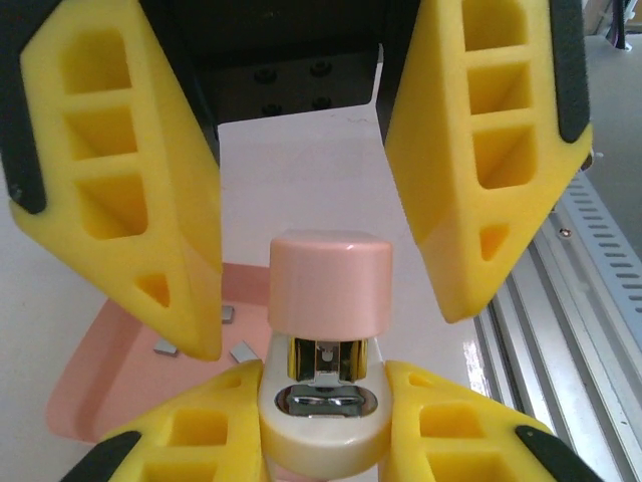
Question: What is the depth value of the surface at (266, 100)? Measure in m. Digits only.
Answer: 0.119

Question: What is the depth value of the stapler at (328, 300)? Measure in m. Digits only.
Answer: 0.061

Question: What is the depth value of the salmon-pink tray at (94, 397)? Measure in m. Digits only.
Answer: 0.261

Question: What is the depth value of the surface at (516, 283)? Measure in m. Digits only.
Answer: 0.317

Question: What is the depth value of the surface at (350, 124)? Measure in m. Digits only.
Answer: 0.476

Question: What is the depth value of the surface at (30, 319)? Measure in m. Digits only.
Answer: 0.315

